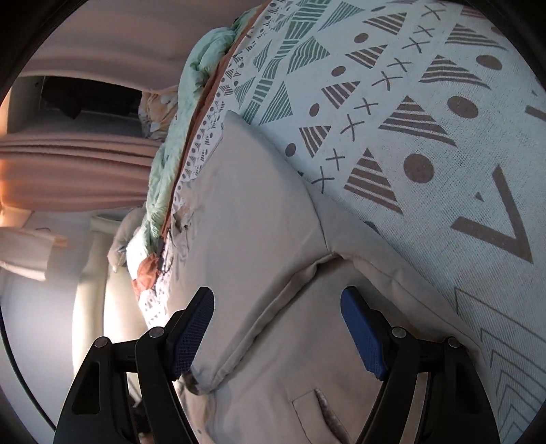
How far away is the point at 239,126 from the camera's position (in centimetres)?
26.2

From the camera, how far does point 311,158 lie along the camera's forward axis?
0.517ft

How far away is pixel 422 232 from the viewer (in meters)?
0.083

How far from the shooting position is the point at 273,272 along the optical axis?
0.152 m

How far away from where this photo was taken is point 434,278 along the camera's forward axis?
0.075 meters

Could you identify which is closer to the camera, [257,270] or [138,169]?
[257,270]

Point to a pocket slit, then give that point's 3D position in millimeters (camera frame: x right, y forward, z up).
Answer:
[320,406], at (29, 102, -111)

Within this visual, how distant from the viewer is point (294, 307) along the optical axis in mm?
143

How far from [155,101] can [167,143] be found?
33.1 cm

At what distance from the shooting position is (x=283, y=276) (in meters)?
0.139

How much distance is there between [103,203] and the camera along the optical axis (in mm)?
1374

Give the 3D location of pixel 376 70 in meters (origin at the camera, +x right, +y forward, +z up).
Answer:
(0.072, 0.103, 0.119)

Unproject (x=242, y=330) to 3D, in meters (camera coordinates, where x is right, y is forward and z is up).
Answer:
(-0.030, 0.173, -0.083)

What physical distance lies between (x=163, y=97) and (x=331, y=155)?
1.414 meters

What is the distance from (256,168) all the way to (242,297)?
127 millimetres

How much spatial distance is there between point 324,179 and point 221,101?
0.433 m

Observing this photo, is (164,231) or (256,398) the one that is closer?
(256,398)
